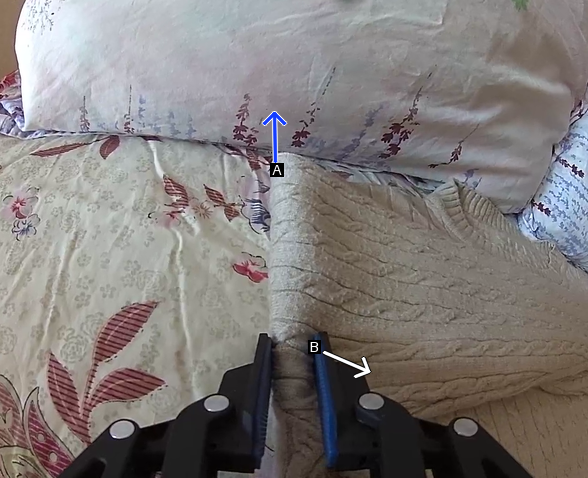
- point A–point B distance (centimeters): 15
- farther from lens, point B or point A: point A
